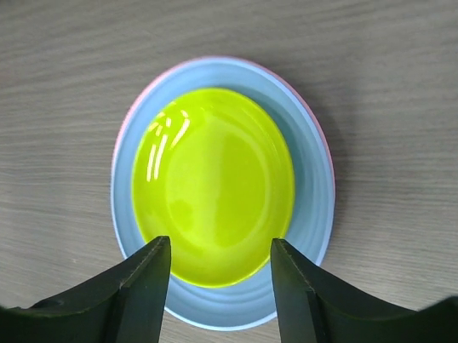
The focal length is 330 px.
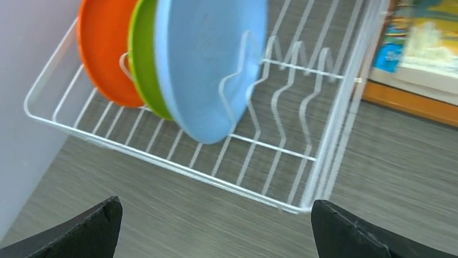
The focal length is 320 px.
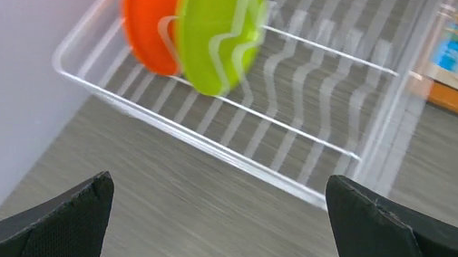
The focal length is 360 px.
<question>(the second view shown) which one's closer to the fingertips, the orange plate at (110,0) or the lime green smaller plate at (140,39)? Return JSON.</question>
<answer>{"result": "lime green smaller plate"}</answer>
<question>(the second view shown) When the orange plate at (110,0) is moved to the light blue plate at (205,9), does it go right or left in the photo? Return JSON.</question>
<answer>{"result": "right"}</answer>
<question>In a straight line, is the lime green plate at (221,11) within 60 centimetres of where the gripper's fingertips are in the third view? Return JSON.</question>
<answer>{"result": true}</answer>
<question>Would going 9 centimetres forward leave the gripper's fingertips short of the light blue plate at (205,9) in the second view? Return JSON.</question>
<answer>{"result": true}</answer>
